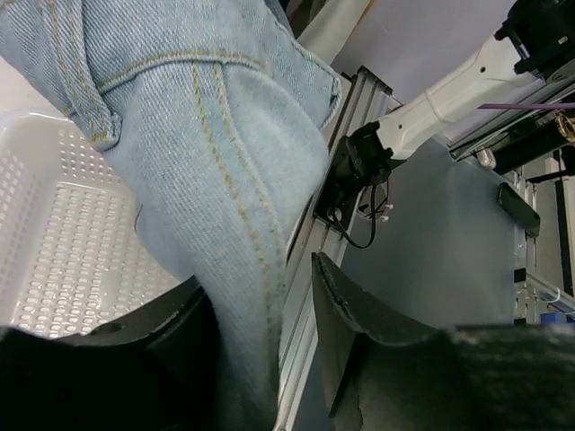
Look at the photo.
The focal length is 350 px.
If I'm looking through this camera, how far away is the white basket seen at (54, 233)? The white basket seen at (54, 233) sits about 0.434 metres away.
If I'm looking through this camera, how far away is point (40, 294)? Point (40, 294) sits about 0.407 metres away.
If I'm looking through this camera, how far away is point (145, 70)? Point (145, 70) sits about 0.103 metres away.
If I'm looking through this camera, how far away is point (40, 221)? Point (40, 221) sits about 0.431 metres away.
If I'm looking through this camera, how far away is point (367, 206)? Point (367, 206) sits about 0.673 metres away.
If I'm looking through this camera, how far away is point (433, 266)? Point (433, 266) sits about 0.697 metres away.
